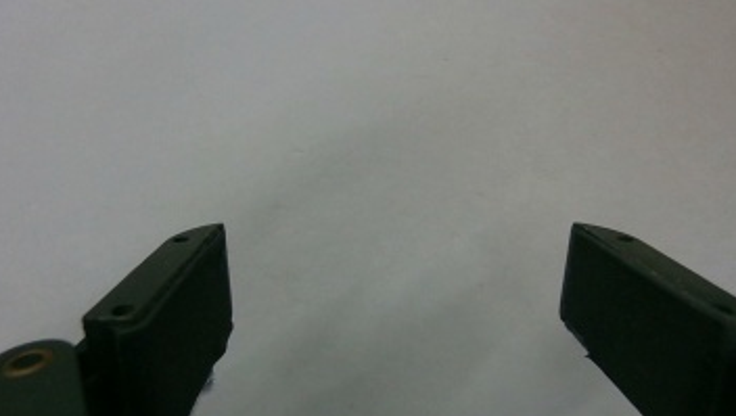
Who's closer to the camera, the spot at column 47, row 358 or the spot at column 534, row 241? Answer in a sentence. For the spot at column 47, row 358 versus the spot at column 534, row 241, closer to the camera is the spot at column 47, row 358.
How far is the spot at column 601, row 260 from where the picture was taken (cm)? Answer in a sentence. The spot at column 601, row 260 is at a depth of 8.8 centimetres.
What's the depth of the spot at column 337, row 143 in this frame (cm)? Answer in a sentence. Relative to the camera, the spot at column 337, row 143 sits at a depth of 15.9 centimetres.
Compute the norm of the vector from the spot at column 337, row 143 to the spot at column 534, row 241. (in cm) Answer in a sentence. Measured point to point, the spot at column 337, row 143 and the spot at column 534, row 241 are 7.3 centimetres apart.
